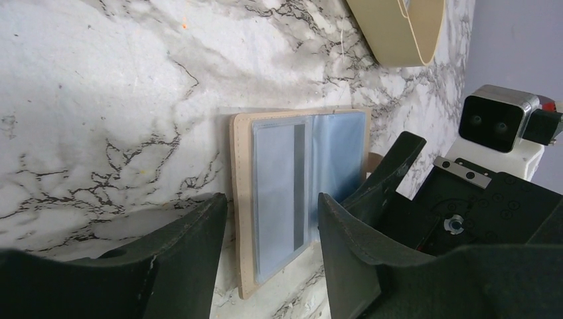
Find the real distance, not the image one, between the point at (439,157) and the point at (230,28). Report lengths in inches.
7.8
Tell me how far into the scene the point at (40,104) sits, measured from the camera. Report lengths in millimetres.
92
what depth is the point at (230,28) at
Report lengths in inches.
5.7
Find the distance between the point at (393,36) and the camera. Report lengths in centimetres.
23.0
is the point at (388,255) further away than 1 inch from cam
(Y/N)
Y
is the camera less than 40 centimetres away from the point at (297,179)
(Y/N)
Y
